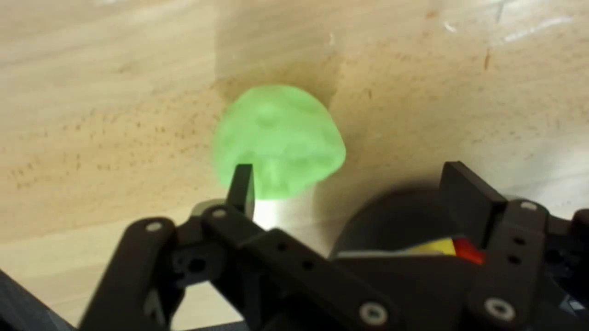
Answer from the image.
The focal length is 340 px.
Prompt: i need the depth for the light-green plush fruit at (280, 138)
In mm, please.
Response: Maybe 154 millimeters.

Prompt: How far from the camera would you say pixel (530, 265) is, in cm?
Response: Estimated at 8.1 centimeters.

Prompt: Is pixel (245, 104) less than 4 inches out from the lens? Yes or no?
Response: No.

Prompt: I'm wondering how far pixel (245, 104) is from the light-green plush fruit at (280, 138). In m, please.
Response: It's about 0.026 meters.

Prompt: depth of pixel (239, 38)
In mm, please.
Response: 173 millimeters or so.

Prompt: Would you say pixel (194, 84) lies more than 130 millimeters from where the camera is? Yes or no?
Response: Yes.

